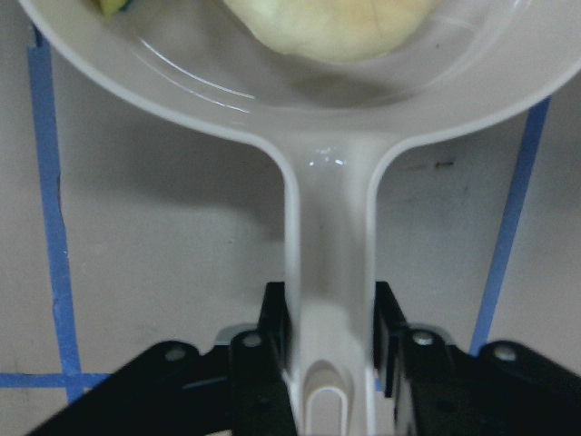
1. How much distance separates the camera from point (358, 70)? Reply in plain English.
It's about 18.3 centimetres away.
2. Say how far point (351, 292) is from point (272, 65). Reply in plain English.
Best guess: 10.3 centimetres.
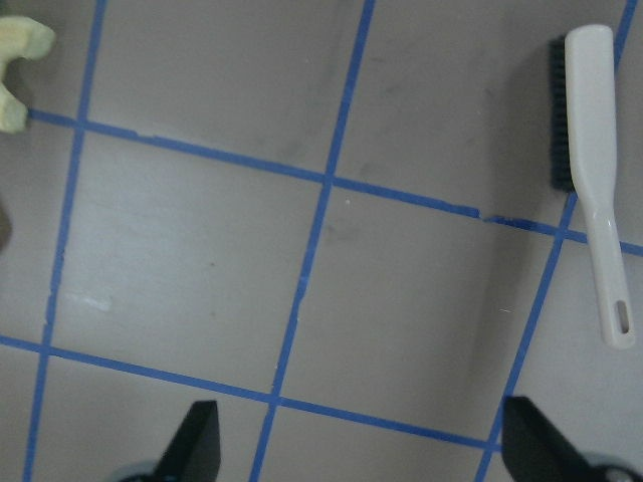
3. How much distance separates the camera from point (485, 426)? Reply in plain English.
It's about 49.7 centimetres away.
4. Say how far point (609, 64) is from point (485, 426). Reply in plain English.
Best guess: 37.1 centimetres.
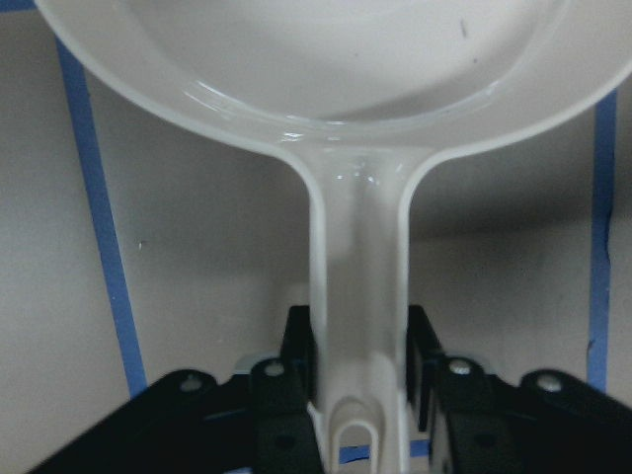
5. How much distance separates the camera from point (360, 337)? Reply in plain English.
It's about 14.4 centimetres away.
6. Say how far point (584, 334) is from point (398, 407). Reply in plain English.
Best guess: 13.7 centimetres.
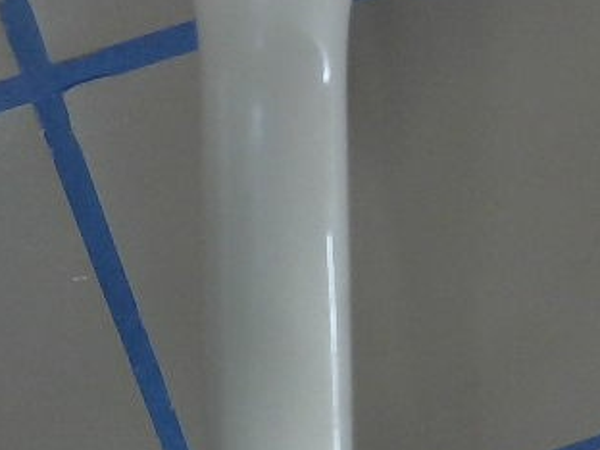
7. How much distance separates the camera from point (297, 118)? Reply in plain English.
It's about 14.2 centimetres away.
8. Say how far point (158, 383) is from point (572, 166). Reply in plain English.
Best guess: 18.0 centimetres.
